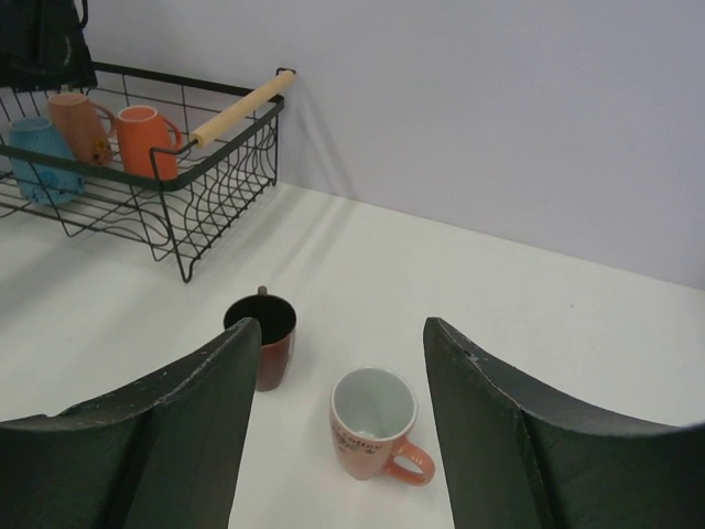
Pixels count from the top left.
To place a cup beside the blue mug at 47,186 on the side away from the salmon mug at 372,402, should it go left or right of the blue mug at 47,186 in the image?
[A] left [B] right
A
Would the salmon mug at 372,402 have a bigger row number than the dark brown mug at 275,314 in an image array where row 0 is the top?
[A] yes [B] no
A
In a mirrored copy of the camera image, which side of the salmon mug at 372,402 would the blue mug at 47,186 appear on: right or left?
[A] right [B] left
A
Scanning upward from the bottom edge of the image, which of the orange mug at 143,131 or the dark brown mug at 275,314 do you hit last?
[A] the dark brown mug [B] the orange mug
B
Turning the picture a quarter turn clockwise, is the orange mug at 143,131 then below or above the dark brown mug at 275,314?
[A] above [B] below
A
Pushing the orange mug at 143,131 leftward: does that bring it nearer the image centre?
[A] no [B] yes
A
